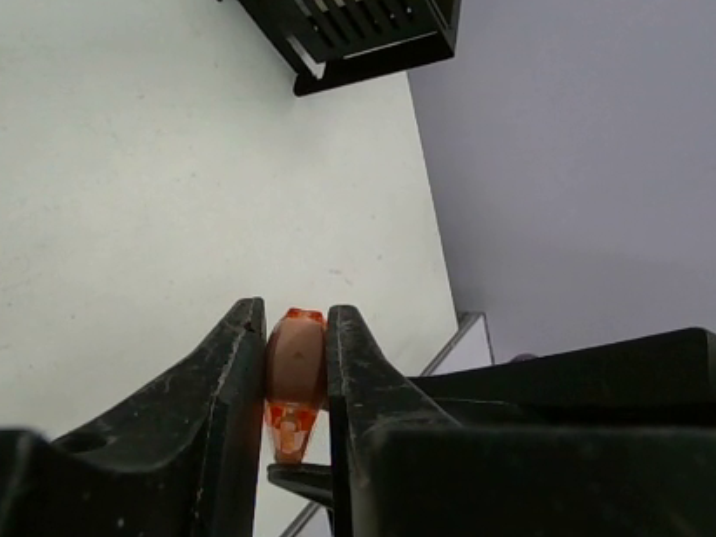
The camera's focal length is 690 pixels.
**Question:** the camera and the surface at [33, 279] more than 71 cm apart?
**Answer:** no

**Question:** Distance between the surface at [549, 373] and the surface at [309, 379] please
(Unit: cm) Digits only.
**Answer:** 8.6

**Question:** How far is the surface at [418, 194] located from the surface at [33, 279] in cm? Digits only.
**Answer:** 47.0

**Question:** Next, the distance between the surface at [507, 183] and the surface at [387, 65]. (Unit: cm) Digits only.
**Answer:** 32.1

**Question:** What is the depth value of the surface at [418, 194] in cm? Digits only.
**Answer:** 72.3

